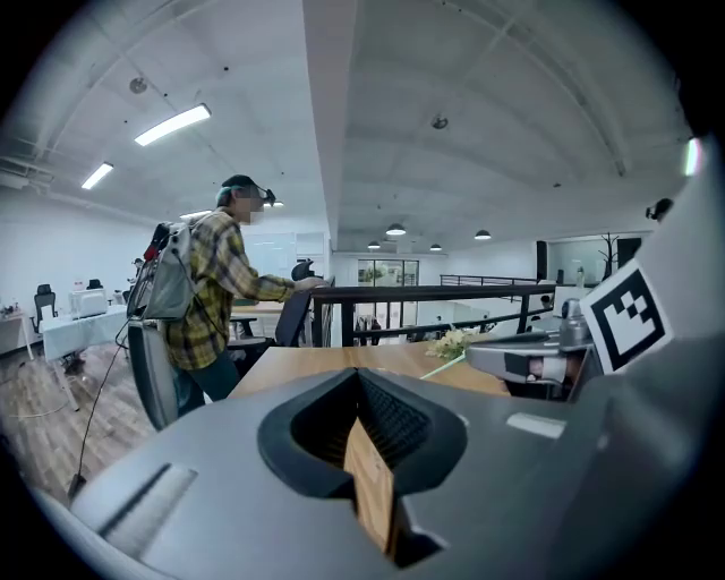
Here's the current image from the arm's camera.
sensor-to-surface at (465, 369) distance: 0.51 m
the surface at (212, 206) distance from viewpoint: 4.22 m
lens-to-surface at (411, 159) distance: 3.13 m
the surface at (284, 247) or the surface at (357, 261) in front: The surface at (284, 247)
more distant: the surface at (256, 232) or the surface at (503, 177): The surface at (256, 232)
